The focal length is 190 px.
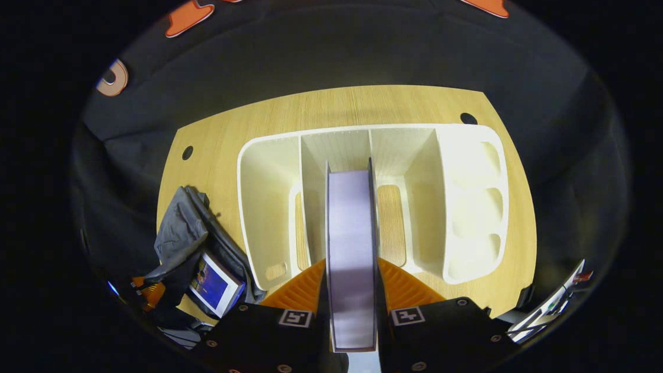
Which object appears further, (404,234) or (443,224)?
(404,234)

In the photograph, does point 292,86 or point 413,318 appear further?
point 292,86

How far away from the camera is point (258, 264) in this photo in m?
0.230

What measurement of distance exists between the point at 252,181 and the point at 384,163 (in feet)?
0.665

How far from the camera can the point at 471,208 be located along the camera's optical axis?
0.182m

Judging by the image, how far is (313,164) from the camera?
9.86 inches

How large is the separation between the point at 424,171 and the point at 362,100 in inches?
11.48

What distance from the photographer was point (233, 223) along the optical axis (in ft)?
1.281

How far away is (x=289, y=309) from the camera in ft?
0.229

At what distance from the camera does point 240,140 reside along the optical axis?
454 mm

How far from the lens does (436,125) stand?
19.2 cm

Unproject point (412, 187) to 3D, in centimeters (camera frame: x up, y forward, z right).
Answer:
(-0.3, 31.5, 14.4)

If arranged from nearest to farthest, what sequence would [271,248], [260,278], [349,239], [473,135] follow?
1. [349,239]
2. [473,135]
3. [260,278]
4. [271,248]

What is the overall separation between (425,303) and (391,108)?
45.4 centimetres

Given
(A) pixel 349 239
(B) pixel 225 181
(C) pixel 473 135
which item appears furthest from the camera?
(B) pixel 225 181

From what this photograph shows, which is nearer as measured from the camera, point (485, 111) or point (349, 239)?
point (349, 239)

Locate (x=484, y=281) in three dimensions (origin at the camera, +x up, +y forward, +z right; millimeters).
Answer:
(-243, 262, 333)

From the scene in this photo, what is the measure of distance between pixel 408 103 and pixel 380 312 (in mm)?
489

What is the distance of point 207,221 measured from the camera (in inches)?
14.86

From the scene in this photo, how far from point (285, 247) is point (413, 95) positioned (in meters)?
0.511

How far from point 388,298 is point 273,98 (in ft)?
1.877

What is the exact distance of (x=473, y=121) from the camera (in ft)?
1.209

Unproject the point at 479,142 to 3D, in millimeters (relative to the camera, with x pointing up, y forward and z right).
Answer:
(65, 182, 189)
